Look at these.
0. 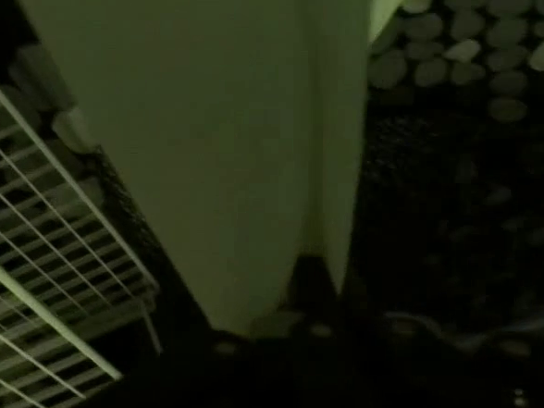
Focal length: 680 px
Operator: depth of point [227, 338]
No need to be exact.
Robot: 12 cm
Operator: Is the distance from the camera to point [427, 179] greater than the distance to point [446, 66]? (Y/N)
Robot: Y
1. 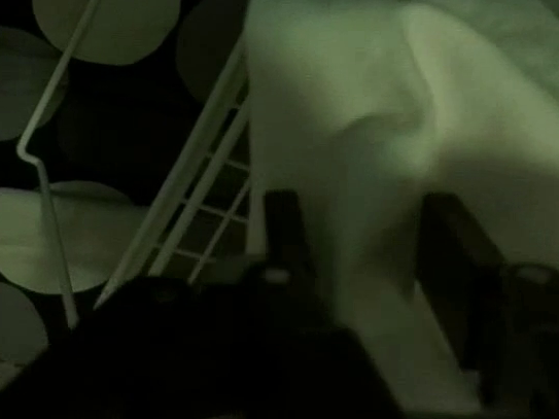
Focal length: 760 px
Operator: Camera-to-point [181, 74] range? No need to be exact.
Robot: 49 cm
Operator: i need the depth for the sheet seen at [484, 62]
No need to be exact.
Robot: 17 cm
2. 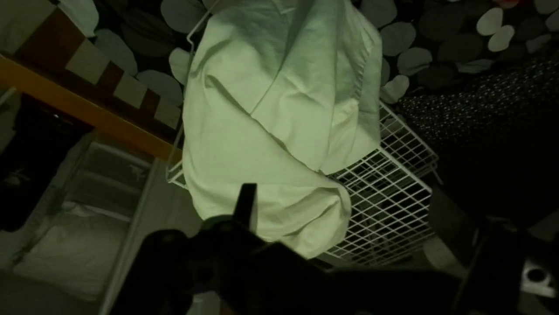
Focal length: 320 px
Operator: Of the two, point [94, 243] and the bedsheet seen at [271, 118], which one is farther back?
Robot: Point [94, 243]
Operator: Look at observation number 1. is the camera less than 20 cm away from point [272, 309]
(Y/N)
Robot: Y
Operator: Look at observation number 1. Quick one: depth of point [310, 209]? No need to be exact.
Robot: 17 cm
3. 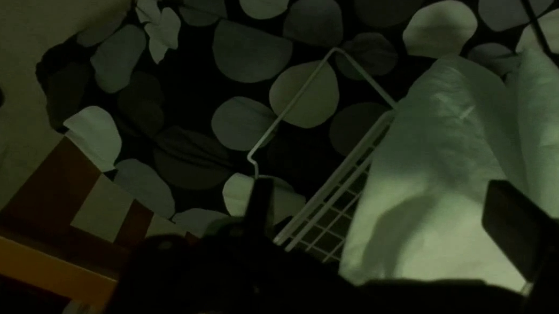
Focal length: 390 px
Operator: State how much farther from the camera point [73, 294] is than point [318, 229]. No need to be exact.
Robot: 8 cm
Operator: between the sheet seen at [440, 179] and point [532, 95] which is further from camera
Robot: Point [532, 95]
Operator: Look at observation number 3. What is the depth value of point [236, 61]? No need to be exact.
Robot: 51 cm
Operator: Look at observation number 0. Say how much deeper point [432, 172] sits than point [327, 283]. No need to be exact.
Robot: 70 cm
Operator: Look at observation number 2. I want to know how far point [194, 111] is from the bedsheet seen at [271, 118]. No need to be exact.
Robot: 8 cm
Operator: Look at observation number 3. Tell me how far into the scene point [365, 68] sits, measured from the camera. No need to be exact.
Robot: 49 cm
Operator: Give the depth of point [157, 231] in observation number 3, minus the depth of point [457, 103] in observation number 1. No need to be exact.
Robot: 47 cm
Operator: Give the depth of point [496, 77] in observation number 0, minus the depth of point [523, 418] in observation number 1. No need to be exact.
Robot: 67 cm
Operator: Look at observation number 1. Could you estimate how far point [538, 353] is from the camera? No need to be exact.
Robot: 10 cm
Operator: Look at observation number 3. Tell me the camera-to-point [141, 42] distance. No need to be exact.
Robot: 61 cm
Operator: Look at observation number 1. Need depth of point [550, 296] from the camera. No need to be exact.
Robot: 13 cm
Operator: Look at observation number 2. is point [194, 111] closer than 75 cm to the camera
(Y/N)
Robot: Y
